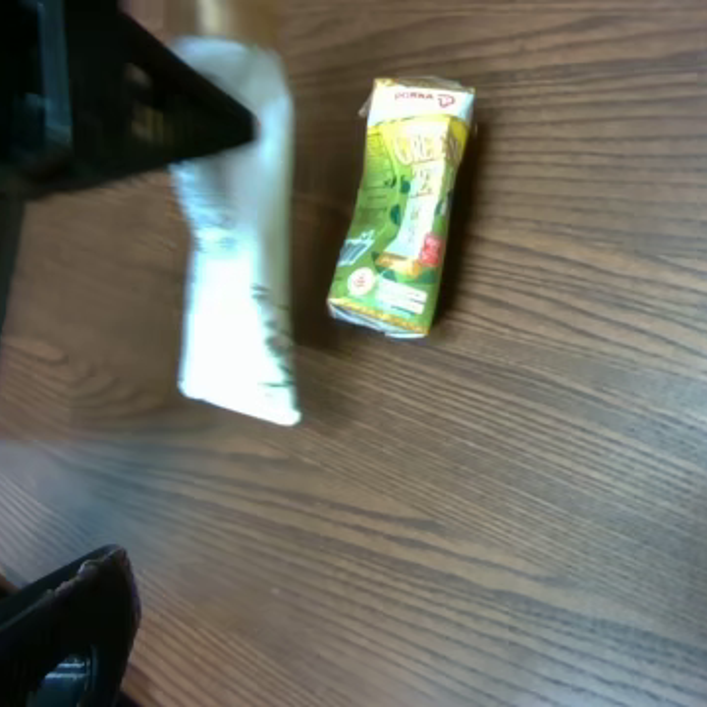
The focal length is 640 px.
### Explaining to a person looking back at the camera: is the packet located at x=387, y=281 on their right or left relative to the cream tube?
left

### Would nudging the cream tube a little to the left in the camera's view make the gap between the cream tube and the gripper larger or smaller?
larger

